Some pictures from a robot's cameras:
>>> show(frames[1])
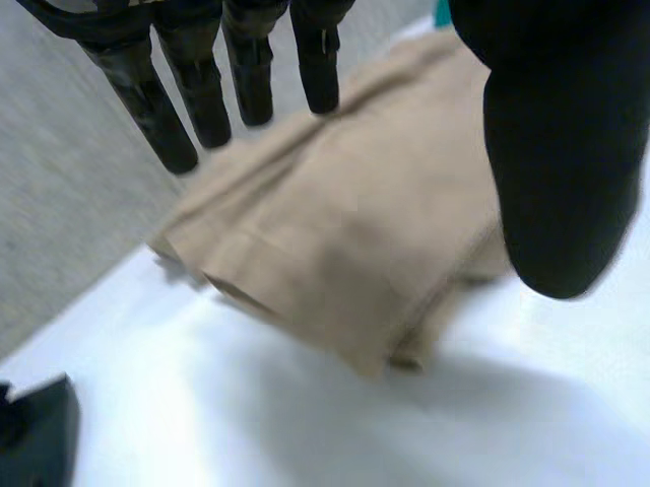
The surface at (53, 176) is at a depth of 0.492 metres.
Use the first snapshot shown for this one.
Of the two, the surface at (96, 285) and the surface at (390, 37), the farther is the surface at (390, 37).
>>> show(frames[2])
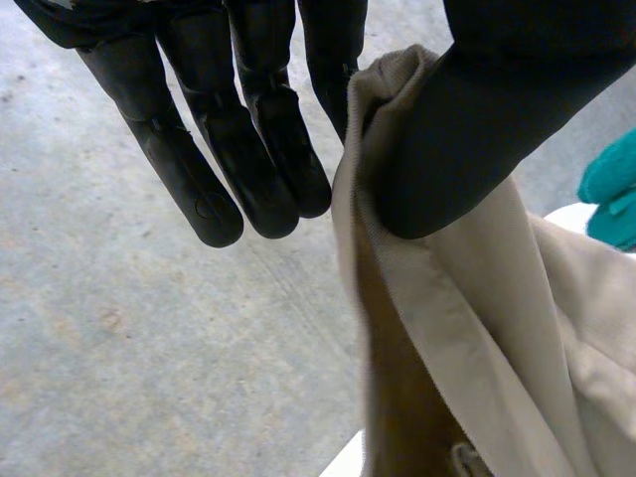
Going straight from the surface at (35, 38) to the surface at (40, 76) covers 0.067 metres.
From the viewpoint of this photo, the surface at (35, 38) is 0.629 metres away.
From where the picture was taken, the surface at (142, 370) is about 0.580 metres away.
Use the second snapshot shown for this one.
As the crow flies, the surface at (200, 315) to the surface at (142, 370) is 0.113 metres.
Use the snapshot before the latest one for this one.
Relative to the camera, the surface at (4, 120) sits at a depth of 0.460 metres.
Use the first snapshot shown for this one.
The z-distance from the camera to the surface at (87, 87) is 0.512 metres.
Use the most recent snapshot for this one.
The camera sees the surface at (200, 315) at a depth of 0.624 metres.
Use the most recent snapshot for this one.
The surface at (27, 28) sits 0.628 metres from the camera.
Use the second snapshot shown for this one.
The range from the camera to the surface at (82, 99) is 0.637 metres.
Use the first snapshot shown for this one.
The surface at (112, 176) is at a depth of 0.534 metres.
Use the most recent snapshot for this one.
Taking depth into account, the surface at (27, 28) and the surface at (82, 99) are 0.140 metres apart.
